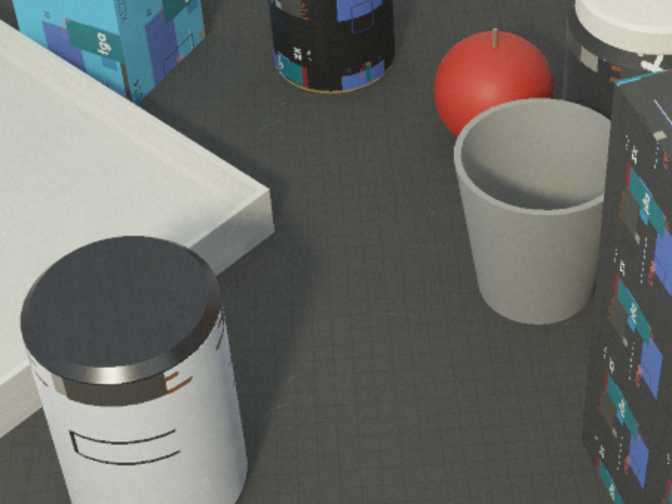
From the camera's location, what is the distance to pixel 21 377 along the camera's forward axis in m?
0.635

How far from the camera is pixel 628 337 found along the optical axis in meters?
0.538

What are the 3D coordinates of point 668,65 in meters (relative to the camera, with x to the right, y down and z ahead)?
(0.142, -0.080, 0.633)

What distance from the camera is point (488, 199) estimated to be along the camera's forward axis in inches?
24.29

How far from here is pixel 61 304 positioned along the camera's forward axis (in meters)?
0.546

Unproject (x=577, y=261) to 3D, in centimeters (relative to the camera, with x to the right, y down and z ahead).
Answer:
(10.4, 0.4, 63.9)

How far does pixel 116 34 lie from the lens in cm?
76.3

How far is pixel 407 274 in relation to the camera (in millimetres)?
699

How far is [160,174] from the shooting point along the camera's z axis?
2.474ft

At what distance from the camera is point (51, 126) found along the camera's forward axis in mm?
785

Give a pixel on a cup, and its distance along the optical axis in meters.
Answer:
(536, 174), 0.682 meters
